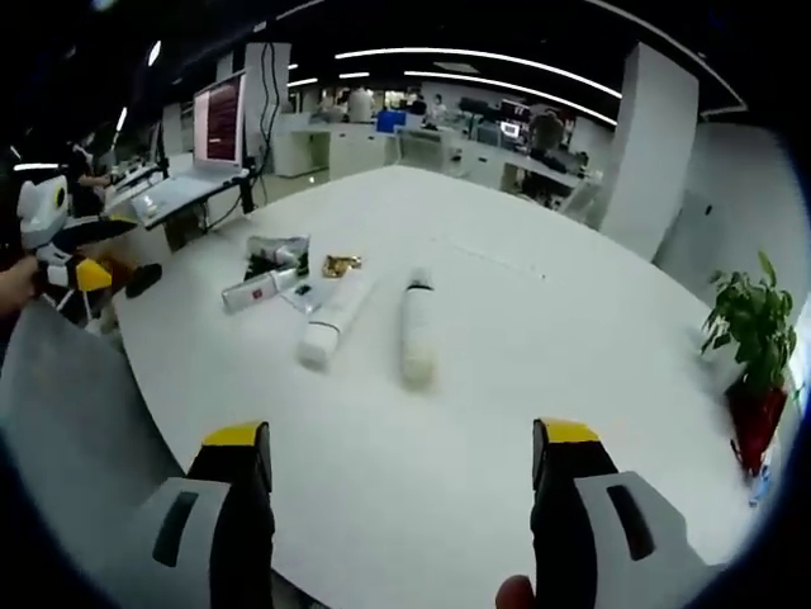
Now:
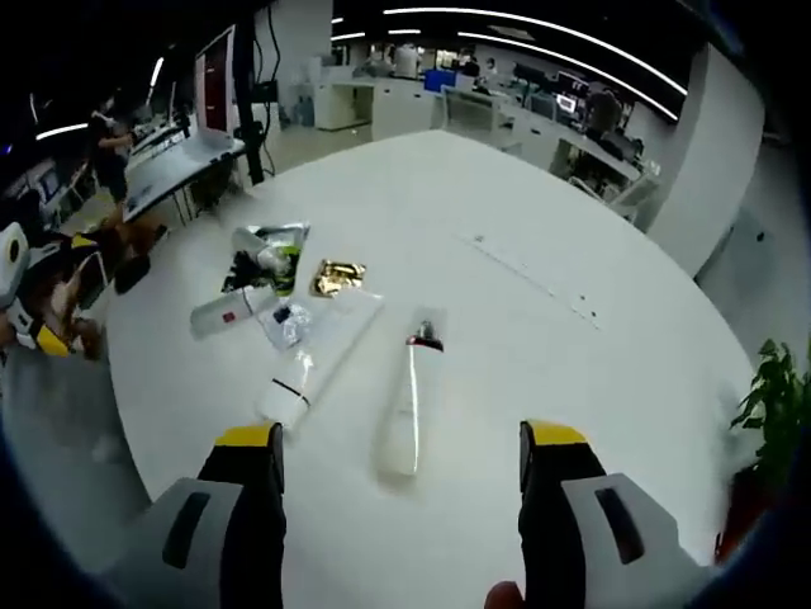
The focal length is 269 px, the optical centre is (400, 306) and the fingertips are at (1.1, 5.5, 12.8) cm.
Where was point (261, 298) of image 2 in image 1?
[284, 279]
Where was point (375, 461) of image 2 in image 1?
[398, 369]
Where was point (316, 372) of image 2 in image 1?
[344, 314]
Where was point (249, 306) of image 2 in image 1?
[274, 285]
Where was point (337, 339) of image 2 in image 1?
[355, 296]
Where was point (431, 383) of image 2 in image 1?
[431, 309]
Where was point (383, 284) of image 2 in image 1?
[378, 268]
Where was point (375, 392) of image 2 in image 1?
[388, 330]
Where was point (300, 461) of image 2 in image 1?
[337, 383]
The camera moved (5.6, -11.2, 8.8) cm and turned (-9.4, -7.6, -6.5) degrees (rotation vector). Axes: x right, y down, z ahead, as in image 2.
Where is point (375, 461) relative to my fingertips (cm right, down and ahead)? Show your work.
In image 1: (398, 369)
Lens distortion: too large to triangulate
Estimated depth ~ 21.7 cm
Right of the camera ~ -2.3 cm
Down from the camera ~ 14.2 cm
From the fingertips = (right, down, depth) - fingertips = (-2.3, 14.2, 21.7) - (1.1, 5.5, 12.8) = (-3.4, 8.7, 8.9) cm
If I closed now, would that point be between the fingertips? no
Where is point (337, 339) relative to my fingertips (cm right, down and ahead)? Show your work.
In image 1: (355, 296)
Lens distortion: small
Without the rotation = (355, 296) rotated by (9.4, 7.6, 6.5) degrees = (394, 248)
Disparity in y = 248 - 339 = -91 px
Pixels from centre = 248 - 306 = -58 px
Depth = (focal length * move down - pixels from centre * move ahead) / disparity = (269 * (-11.2) - (-58) * 8.8) / (-91) = (-3012.8 - (-510.4)) / (-91) = -2502.4 / (-91) = 27.5 cm
Right of the camera ~ -6.6 cm
Down from the camera ~ 3.5 cm
From the fingertips = (right, down, depth) - fingertips = (-6.6, 3.5, 27.5) - (1.1, 5.5, 12.8) = (-7.7, -2.0, 14.7) cm
If I closed now, would that point be between the fingertips? no
